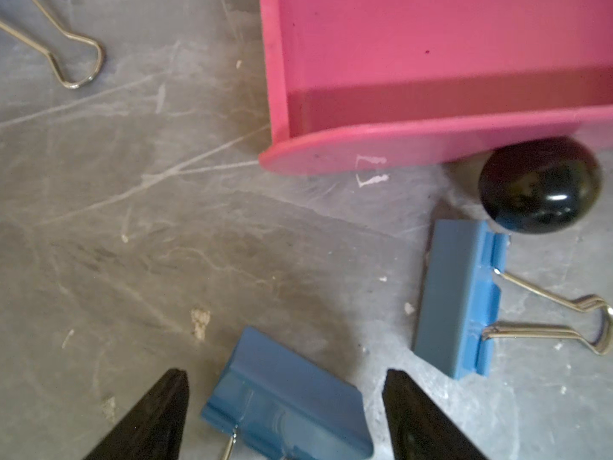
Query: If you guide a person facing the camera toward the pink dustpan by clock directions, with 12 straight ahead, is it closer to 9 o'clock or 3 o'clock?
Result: 9 o'clock
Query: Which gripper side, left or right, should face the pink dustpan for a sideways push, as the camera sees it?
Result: right
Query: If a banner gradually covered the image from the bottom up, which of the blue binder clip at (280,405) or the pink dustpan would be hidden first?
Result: the blue binder clip
